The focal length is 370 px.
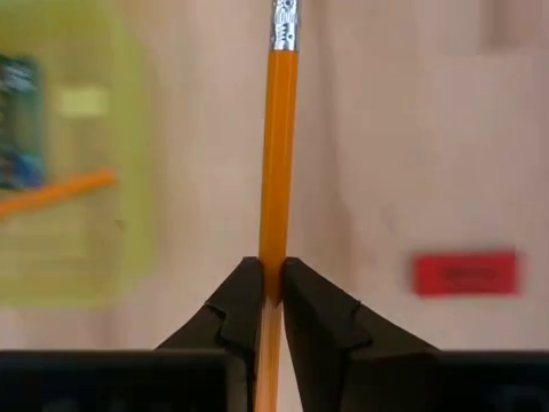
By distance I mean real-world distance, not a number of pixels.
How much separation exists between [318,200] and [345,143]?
0.031 m

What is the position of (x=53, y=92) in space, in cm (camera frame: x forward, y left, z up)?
(18.5, 11.6, 6.0)

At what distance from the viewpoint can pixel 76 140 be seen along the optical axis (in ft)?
0.611

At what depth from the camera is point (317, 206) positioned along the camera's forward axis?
18.7cm

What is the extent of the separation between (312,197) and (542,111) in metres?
0.110

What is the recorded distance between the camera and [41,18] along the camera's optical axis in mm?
180

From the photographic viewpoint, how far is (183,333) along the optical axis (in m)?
0.062

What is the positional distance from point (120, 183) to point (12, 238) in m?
0.071

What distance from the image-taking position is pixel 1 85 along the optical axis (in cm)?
17.3

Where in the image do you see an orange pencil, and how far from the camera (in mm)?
[276,149], 92 mm

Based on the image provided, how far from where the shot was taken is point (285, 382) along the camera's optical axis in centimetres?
19.1

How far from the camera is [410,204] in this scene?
185mm

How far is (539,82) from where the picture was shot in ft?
0.587

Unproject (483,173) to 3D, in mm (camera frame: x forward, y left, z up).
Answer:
(182, -97, 15)

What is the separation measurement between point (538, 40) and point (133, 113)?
0.192m
